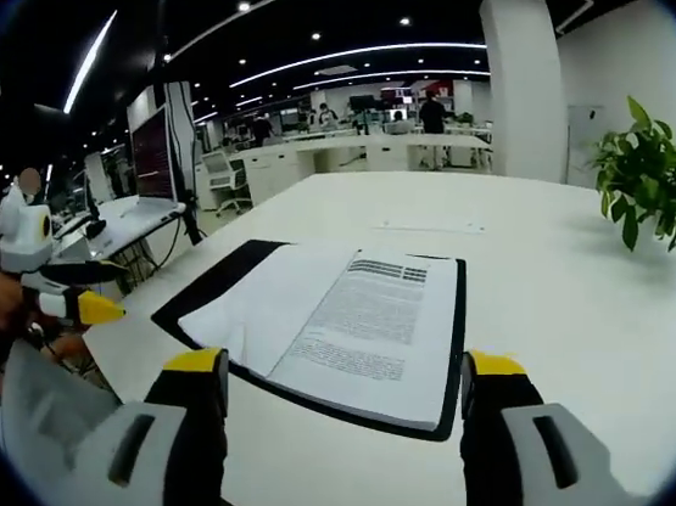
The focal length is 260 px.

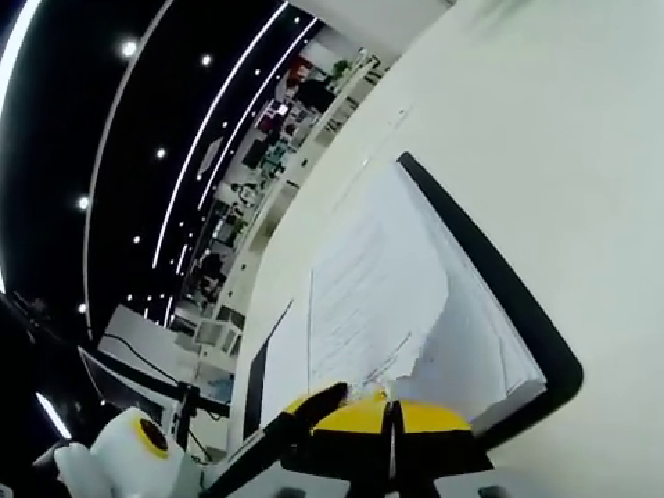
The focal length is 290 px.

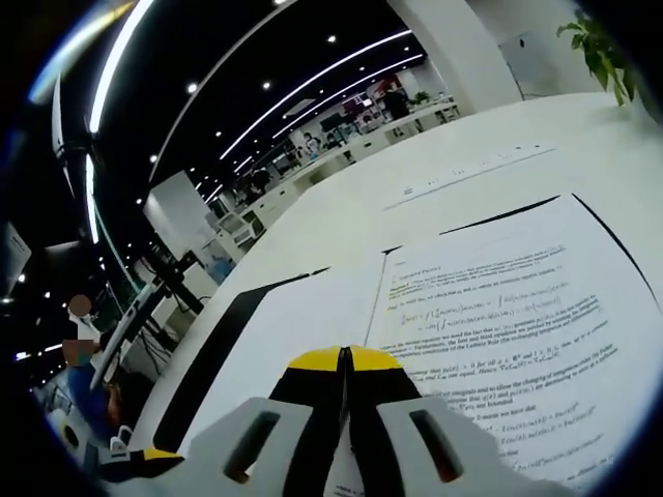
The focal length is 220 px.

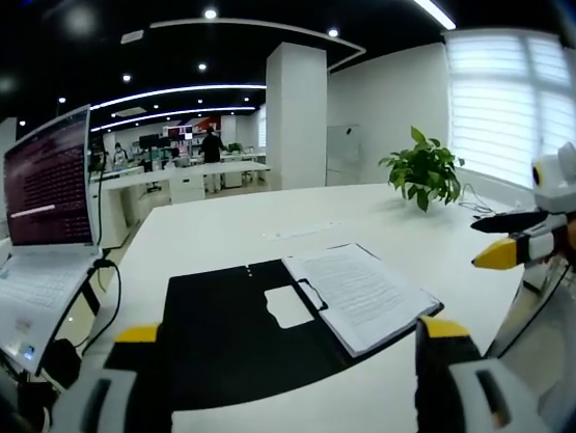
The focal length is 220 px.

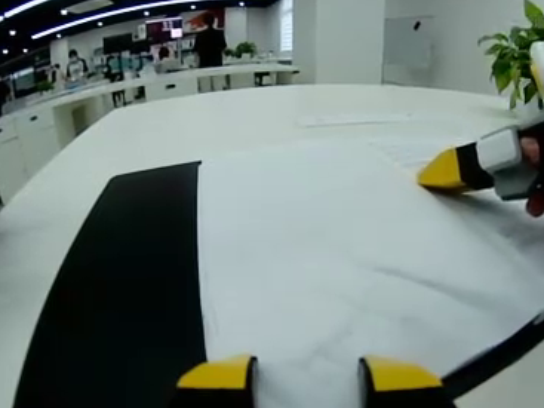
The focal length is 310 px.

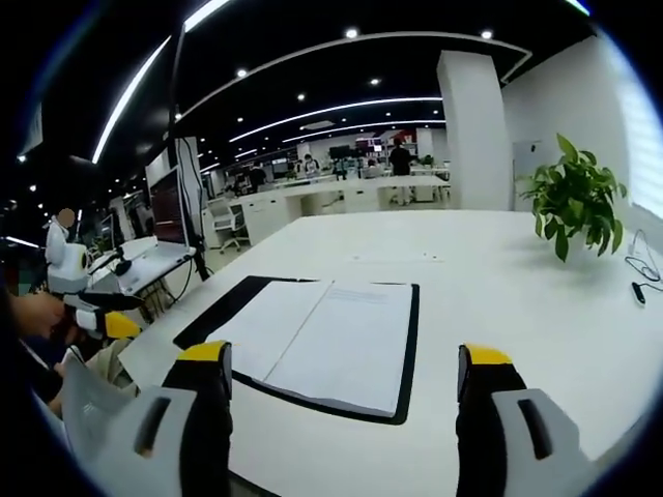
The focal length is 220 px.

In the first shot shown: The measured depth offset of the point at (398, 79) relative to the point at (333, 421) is 16.4 ft.
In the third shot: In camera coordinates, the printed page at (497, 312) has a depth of 0.3 ft.
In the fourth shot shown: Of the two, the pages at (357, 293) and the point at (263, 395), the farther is the pages at (357, 293).
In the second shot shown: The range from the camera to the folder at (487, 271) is 0.5 ft.
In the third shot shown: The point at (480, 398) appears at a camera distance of 0.2 ft.
